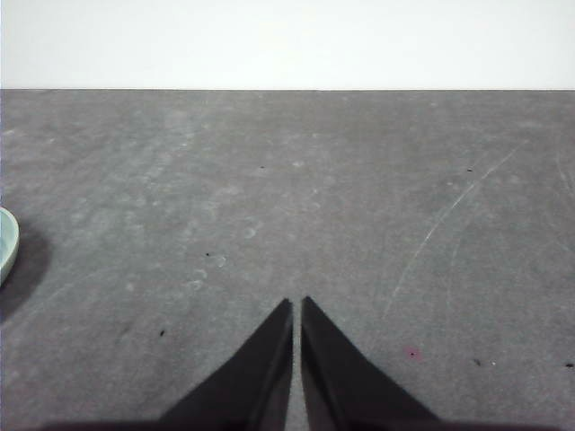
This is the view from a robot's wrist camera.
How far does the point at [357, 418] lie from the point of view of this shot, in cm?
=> It's 6.6 centimetres away.
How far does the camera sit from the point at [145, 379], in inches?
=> Looks like 9.2 inches.
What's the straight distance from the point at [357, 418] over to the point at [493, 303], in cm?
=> Just about 24.9 centimetres.
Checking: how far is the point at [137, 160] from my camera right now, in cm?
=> About 47.8 centimetres from the camera.
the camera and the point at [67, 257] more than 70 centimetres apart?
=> No
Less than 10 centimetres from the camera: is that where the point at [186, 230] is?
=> No
